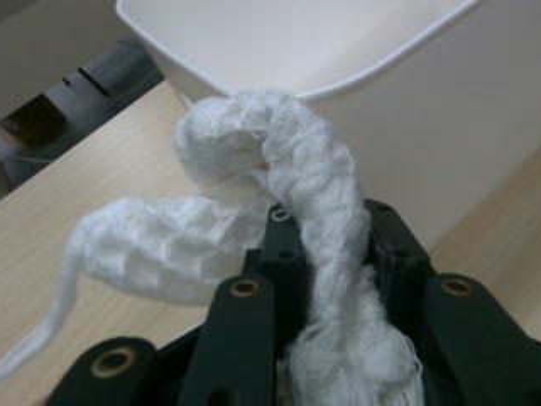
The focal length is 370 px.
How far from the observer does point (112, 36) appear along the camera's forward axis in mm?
1427

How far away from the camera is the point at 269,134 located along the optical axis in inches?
3.52

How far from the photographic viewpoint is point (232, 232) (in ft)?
0.336

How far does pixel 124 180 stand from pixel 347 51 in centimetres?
24.0

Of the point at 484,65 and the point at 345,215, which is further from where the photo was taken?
the point at 484,65

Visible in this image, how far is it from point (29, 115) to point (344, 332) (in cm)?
201.9

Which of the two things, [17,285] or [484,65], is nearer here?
[484,65]

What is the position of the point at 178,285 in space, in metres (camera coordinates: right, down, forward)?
(-0.024, 0.021, 0.098)

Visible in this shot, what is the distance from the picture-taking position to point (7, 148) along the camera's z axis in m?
1.816

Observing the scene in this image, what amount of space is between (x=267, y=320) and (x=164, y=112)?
382 millimetres

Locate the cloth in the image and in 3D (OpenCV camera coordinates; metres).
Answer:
[305,159], at (0.008, -0.010, 0.088)

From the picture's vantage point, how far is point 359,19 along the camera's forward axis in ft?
1.066

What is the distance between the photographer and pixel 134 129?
0.408m

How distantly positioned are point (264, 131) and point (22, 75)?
1.594 meters

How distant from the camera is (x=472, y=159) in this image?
188mm

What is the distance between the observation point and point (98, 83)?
1912 mm

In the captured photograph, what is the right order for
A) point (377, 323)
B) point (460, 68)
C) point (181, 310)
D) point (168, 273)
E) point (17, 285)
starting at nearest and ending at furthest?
point (377, 323) < point (168, 273) < point (460, 68) < point (181, 310) < point (17, 285)

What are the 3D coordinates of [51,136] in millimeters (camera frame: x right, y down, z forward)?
(-1021, -314, 1797)
